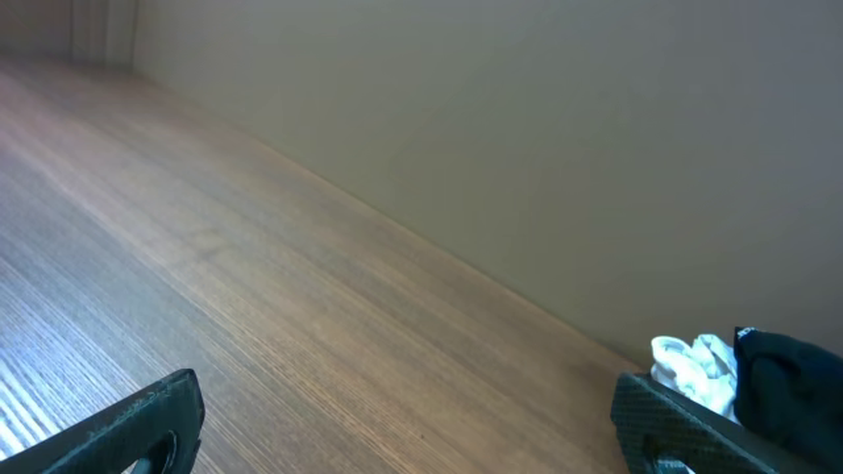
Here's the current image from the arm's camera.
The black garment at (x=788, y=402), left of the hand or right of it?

Right.

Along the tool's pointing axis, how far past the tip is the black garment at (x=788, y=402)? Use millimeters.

194 mm.

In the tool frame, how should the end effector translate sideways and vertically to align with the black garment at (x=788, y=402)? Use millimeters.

Right by 307 mm, then down by 201 mm.

